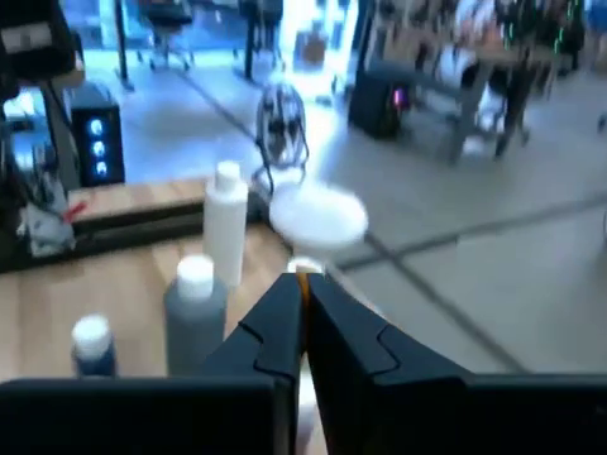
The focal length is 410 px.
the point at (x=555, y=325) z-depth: 1.9m
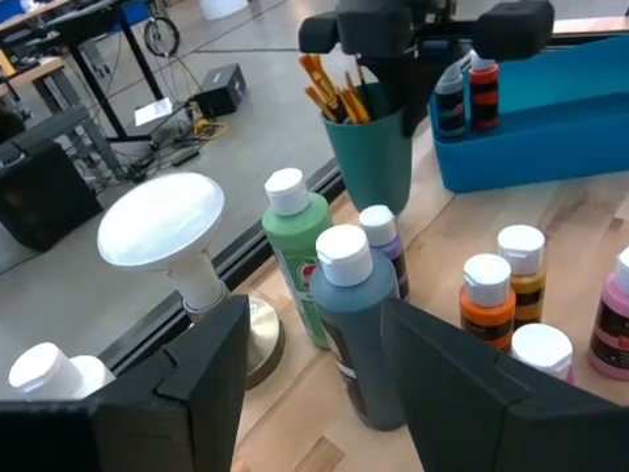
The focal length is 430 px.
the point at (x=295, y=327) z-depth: 0.4m
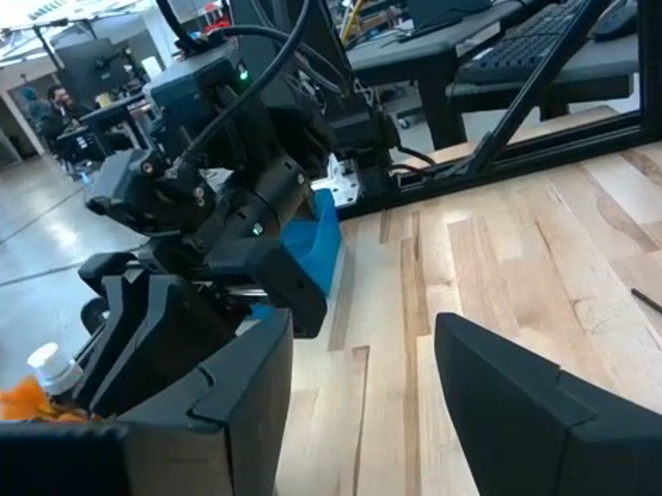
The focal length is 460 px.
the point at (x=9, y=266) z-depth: 4.1m
